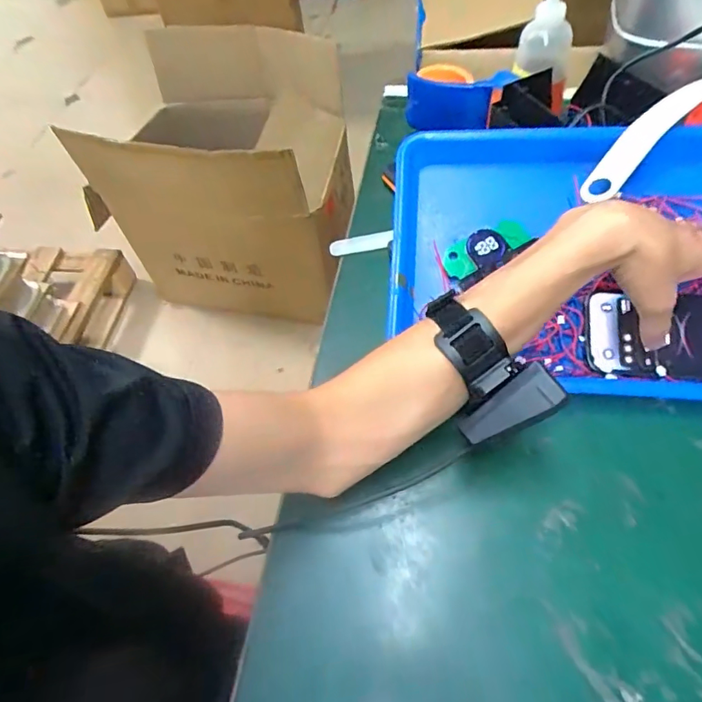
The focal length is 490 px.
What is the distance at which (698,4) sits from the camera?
44.5 cm

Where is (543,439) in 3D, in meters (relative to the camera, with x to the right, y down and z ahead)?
(0.144, 0.066, 0.361)

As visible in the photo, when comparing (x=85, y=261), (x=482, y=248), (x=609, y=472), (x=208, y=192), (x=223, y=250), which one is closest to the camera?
(x=609, y=472)

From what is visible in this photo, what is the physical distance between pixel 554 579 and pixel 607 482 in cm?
8.0

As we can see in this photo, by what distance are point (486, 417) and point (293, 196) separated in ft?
2.51

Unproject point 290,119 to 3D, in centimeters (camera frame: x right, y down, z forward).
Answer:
(-14.4, -55.1, 115.1)

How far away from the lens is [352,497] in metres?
0.36

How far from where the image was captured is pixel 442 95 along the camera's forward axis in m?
0.56

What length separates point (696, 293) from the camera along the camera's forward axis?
0.40m

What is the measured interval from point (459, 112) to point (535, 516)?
1.473ft

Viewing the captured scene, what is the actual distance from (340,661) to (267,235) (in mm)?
892

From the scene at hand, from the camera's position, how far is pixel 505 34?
2.102 ft

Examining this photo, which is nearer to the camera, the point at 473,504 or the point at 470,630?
the point at 470,630

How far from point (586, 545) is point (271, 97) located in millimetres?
1297

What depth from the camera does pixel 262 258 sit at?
1.13 meters

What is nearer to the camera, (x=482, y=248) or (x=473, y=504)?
(x=473, y=504)

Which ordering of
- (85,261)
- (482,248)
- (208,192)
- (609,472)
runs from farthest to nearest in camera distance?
(85,261), (208,192), (482,248), (609,472)

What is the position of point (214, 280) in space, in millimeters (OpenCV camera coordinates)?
(-350, -182, 1254)

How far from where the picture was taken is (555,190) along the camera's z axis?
18.45 inches

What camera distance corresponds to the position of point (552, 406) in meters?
0.30

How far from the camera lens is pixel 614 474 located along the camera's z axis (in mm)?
351

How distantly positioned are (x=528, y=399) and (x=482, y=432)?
3.6cm
